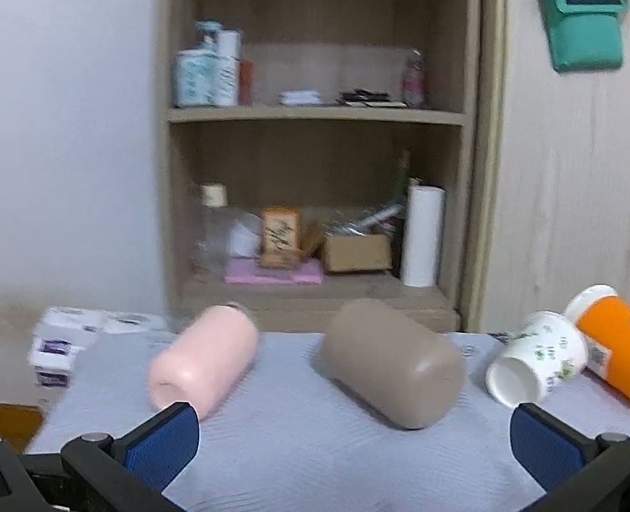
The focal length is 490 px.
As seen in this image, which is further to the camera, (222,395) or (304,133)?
(304,133)

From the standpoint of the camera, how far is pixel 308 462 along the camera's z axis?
1.051 ft

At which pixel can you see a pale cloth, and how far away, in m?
[291, 465], 0.317 m

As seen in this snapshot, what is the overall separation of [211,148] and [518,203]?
0.613 metres

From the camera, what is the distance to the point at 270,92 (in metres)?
0.958

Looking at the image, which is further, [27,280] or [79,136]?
[27,280]

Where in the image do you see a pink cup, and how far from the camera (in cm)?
(203,363), 35.6 cm

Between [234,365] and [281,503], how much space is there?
13.4 centimetres

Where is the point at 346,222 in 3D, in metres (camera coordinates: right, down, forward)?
(0.065, -0.071, 1.037)

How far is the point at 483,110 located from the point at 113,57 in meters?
0.804

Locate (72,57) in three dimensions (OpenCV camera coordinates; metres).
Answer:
(-0.567, -0.467, 0.970)

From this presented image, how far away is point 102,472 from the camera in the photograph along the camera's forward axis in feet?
0.251

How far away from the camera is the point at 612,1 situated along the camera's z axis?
0.555 metres

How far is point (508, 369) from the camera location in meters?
0.377

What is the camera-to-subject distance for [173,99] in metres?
0.723

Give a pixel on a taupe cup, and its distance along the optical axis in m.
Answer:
(392, 370), 0.345 m

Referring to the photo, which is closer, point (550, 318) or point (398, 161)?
point (550, 318)

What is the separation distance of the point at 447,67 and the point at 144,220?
2.422 feet

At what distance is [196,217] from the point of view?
0.905m

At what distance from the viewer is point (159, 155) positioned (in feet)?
2.383
